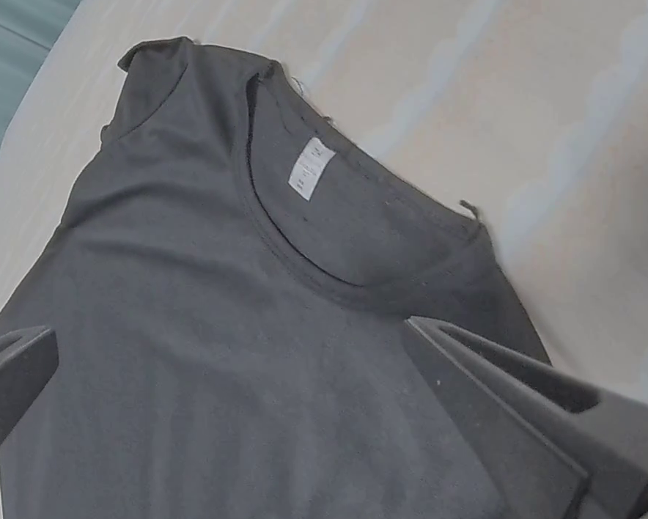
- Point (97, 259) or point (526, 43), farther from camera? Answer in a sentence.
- Of point (97, 259) and point (526, 43), the more distant from the viewpoint is point (97, 259).
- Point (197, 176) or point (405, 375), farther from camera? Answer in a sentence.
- Of point (197, 176) and point (405, 375), the more distant from the viewpoint is point (197, 176).
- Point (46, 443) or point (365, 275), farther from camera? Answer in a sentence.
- Of point (46, 443) and point (365, 275), the more distant from the viewpoint is point (46, 443).
